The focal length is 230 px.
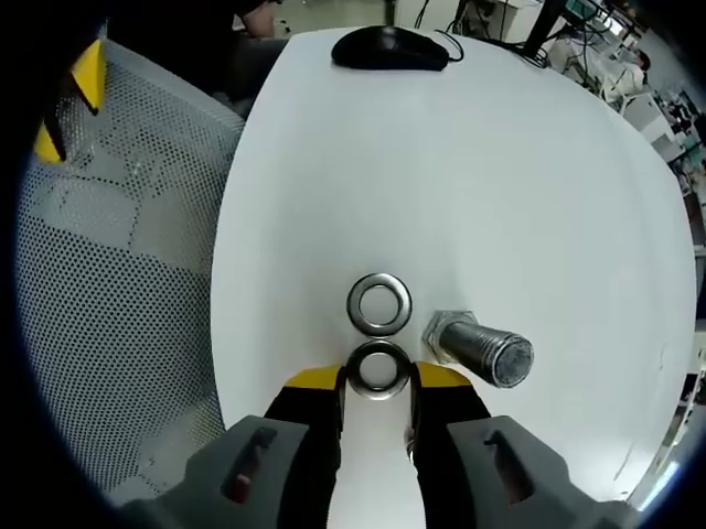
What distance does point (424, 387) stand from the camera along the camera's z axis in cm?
8.2

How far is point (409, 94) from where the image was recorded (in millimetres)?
155

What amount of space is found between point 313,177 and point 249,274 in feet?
0.247

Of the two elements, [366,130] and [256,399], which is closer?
[256,399]

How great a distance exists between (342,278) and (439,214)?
7.1cm

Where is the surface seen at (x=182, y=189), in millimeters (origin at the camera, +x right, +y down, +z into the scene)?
(-136, -57, 128)

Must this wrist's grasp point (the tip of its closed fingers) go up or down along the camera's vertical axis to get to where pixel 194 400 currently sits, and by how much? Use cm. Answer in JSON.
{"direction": "down", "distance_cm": 5.7}

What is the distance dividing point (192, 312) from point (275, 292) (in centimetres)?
8.5

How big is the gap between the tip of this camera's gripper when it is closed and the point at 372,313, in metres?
0.029

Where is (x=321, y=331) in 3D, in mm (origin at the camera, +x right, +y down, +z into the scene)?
(-25, 38, 128)

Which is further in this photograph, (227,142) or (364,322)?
(227,142)

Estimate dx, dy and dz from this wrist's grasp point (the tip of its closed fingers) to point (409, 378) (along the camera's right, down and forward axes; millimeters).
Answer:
(15, 10, -7)

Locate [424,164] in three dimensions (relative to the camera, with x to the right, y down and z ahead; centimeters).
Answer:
(4.0, -6.7, 14.2)

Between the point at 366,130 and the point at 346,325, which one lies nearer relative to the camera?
the point at 346,325

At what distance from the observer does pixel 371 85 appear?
0.517 ft

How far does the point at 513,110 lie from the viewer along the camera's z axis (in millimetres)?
152

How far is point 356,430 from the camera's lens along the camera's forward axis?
11.8 centimetres

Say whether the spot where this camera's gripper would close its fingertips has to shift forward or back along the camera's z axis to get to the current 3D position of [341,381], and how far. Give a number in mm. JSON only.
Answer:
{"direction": "back", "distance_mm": 37}

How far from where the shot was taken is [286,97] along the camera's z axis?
160 mm

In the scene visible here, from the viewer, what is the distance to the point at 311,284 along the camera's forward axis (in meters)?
0.132

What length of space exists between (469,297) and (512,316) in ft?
0.116

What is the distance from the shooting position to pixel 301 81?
0.163 m

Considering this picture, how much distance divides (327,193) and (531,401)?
20.6cm

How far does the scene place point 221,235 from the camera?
5.51 inches

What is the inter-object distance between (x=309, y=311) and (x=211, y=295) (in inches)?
2.90
